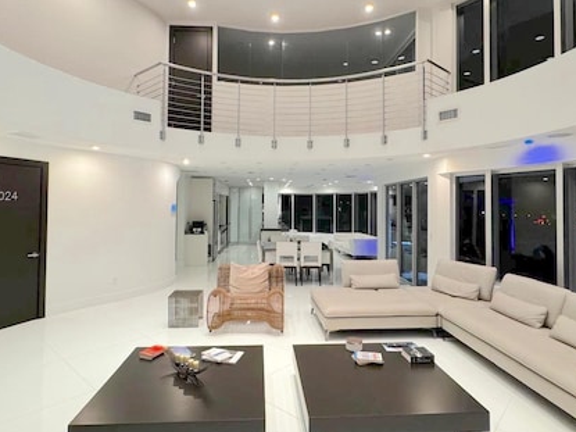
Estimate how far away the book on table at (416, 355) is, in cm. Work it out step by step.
Edges: (401, 354), (434, 354)
Actual span ~ 29.8 cm
Span in pixels = 434 - 401 = 33 px
Focal length ~ 370 px
Depth = focal length * actual span / span in pixels = 370 * 29.8 / 33 = 334.1 cm
